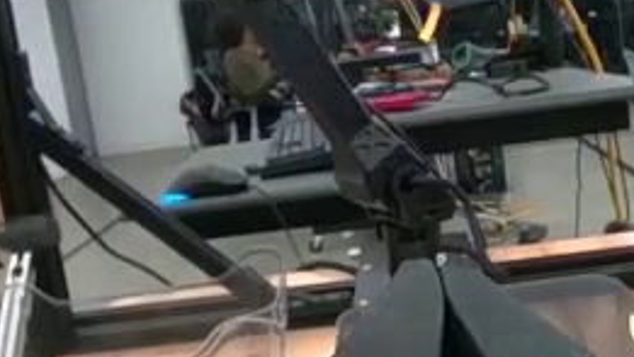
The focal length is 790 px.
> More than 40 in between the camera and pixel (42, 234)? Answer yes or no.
no
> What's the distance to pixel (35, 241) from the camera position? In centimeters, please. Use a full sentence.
Along the camera's viewing axis, pixel (35, 241) is 68.6 cm out.
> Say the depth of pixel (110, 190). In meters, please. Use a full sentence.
The camera is separated from pixel (110, 190) by 0.738 m.
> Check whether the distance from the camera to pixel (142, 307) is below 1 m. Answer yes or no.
yes
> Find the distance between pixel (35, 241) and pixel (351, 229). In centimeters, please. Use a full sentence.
The estimated distance from pixel (351, 229) to pixel (35, 241) is 44.4 cm.
